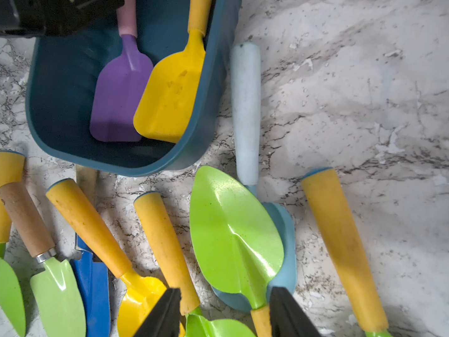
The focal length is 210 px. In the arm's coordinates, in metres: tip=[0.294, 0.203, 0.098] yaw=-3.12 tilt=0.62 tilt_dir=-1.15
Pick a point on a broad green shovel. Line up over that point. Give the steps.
Broad green shovel: at (238, 248)
Spot straight below the gripper: (247, 259)
Offset right in the picture ≈ -0.008 m
Offset up in the picture ≈ 0.007 m
Picture right, in the arm's axes = (cos(yaw), sin(yaw)) = (cos(-3.12), sin(-3.12)) = (-1.000, -0.022)
Picture up, in the arm's axes = (-sin(yaw), cos(yaw)) = (0.022, -1.000)
Move = offset right × picture right + offset up × picture up = -0.008 × (-1.000, -0.022) + 0.007 × (0.022, -1.000) = (0.008, -0.007) m
Target = tip + move = (0.294, 0.203) + (0.008, -0.007) = (0.302, 0.196) m
Distance to move = √(0.008² + (-0.007)²) = 0.011 m
Lined up before moving (within 0.02 m)? 0.011 < 0.02, so yes
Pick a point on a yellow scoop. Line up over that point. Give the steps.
Yellow scoop: at (165, 109)
Spot straight below the gripper: (247, 259)
Offset right in the picture ≈ -0.075 m
Offset up in the picture ≈ 0.124 m
Picture right, in the arm's axes = (cos(yaw), sin(yaw)) = (cos(-3.12), sin(-3.12)) = (-1.000, -0.022)
Picture up, in the arm's axes = (-sin(yaw), cos(yaw)) = (0.022, -1.000)
Move = offset right × picture right + offset up × picture up = -0.075 × (-1.000, -0.022) + 0.124 × (0.022, -1.000) = (0.078, -0.122) m
Target = tip + move = (0.294, 0.203) + (0.078, -0.122) = (0.372, 0.081) m
Distance to move = √(0.078² + (-0.122)²) = 0.145 m
Lined up before moving (within 0.02 m)? 0.145 ≥ 0.02, so no
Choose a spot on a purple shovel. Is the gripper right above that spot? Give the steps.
Purple shovel: at (125, 75)
Spot straight below the gripper: (247, 259)
Offset right in the picture ≈ -0.128 m
Offset up in the picture ≈ 0.167 m
Picture right, in the arm's axes = (cos(yaw), sin(yaw)) = (cos(-3.12), sin(-3.12)) = (-1.000, -0.022)
Picture up, in the arm's axes = (-sin(yaw), cos(yaw)) = (0.022, -1.000)
Move = offset right × picture right + offset up × picture up = -0.128 × (-1.000, -0.022) + 0.167 × (0.022, -1.000) = (0.132, -0.164) m
Target = tip + move = (0.294, 0.203) + (0.132, -0.164) = (0.426, 0.039) m
Distance to move = √(0.132² + (-0.164)²) = 0.211 m
Lined up (within 0.02 m)? 0.211 ≥ 0.02, so no
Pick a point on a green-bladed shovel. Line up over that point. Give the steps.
Green-bladed shovel: at (9, 160)
Spot straight below the gripper: (247, 259)
Offset right in the picture ≈ -0.283 m
Offset up in the picture ≈ 0.088 m
Picture right, in the arm's axes = (cos(yaw), sin(yaw)) = (cos(-3.12), sin(-3.12)) = (-1.000, -0.022)
Picture up, in the arm's axes = (-sin(yaw), cos(yaw)) = (0.022, -1.000)
Move = offset right × picture right + offset up × picture up = -0.283 × (-1.000, -0.022) + 0.088 × (0.022, -1.000) = (0.285, -0.082) m
Target = tip + move = (0.294, 0.203) + (0.285, -0.082) = (0.579, 0.121) m
Distance to move = √(0.285² + (-0.082)²) = 0.297 m
Lined up before moving (within 0.02 m)? 0.297 ≥ 0.02, so no
